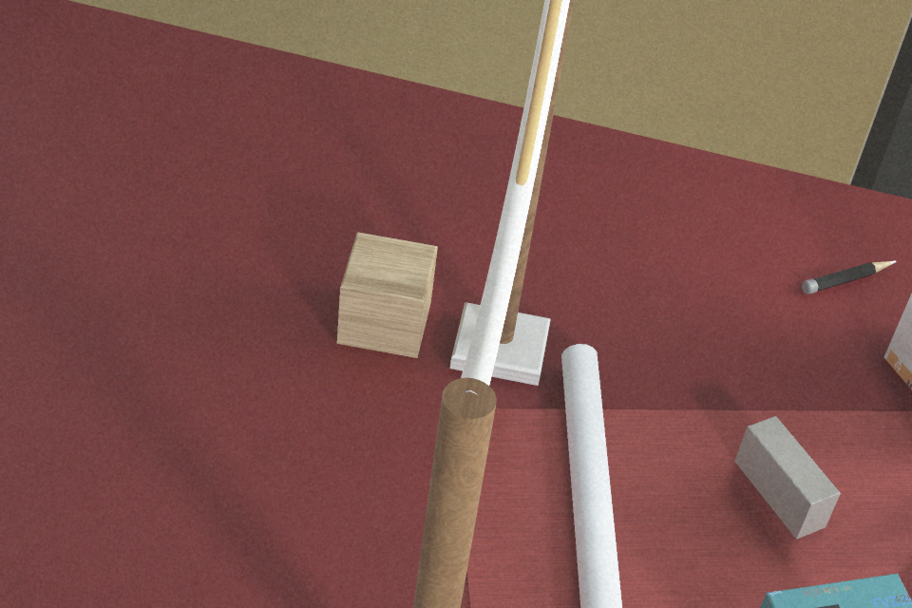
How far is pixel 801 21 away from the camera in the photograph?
305.9 centimetres

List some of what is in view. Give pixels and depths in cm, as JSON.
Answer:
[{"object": "pencil", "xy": [844, 276], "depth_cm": 113.6}]

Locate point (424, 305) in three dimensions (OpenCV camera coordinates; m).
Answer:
(-0.021, 0.001, 1.014)

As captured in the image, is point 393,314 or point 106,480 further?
point 393,314

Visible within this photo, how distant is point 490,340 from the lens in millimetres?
695

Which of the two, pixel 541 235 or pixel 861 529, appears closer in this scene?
pixel 861 529

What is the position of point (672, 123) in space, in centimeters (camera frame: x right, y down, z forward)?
(39.6, -33.0, 277.3)

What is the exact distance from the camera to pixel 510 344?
104.2 cm

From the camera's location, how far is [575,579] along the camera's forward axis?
92.6 centimetres

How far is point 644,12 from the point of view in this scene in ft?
9.924

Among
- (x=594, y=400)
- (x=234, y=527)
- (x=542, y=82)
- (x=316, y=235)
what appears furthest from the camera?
(x=316, y=235)

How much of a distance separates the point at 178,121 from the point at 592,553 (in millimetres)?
515

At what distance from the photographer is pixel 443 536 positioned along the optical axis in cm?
68.8

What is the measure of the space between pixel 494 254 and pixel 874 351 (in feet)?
1.462

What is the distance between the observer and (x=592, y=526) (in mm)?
925

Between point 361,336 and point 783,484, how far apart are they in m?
0.298

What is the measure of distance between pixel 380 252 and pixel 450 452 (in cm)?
40.3

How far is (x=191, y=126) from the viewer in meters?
1.200
